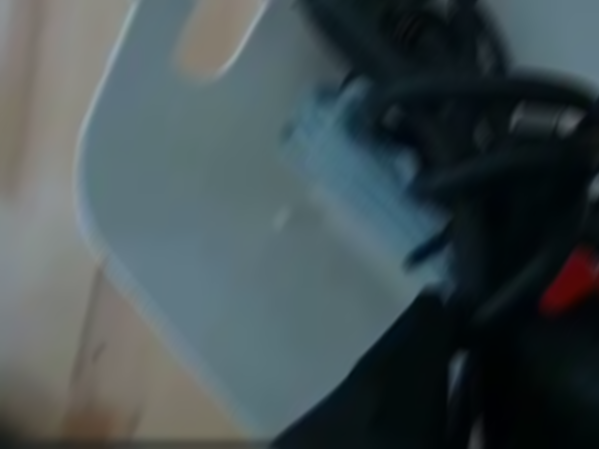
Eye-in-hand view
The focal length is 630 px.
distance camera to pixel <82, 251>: 300 millimetres
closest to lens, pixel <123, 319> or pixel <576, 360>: pixel <576, 360>
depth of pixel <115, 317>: 293 millimetres
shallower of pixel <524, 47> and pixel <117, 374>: pixel <524, 47>
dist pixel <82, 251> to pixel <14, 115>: 71 millimetres
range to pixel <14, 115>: 313 millimetres
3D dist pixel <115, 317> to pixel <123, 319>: 5 millimetres
